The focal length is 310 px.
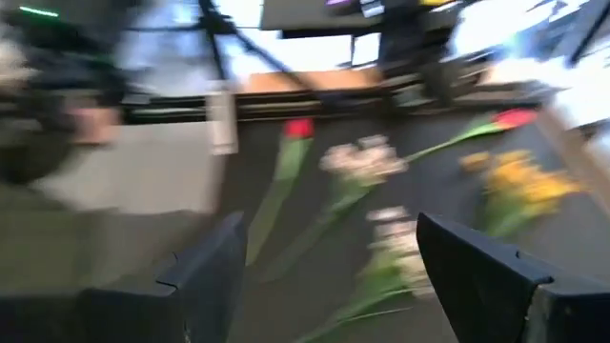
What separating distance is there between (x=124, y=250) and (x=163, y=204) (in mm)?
101

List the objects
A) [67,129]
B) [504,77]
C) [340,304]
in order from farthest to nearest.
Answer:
[504,77], [67,129], [340,304]

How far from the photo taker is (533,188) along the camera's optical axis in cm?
53.1

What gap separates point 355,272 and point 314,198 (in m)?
0.153

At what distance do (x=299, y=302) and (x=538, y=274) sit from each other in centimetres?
43.3

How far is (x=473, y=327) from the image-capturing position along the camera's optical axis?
76mm

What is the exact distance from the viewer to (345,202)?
0.560 m

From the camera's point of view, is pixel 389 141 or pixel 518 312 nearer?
pixel 518 312

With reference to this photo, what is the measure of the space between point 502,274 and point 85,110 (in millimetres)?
669

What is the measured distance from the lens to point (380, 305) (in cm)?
45.0

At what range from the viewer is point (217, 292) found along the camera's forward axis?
82mm

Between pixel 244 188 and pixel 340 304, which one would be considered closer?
pixel 340 304

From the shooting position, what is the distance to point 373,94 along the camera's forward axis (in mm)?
748

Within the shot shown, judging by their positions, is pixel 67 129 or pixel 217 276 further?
pixel 67 129

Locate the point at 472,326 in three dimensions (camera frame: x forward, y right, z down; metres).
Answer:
(0.076, 0.040, 0.038)

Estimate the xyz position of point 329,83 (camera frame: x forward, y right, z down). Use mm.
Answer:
(784, 46, -227)

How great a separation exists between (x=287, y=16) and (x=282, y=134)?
445 mm

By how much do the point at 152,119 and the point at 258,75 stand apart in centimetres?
28.3

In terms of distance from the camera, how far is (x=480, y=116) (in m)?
0.692

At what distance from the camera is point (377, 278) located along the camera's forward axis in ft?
1.553

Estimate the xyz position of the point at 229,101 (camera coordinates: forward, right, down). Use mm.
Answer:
(665, -175, -154)

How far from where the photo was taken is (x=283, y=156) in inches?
25.11

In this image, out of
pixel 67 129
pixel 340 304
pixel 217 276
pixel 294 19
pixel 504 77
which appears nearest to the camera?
pixel 217 276
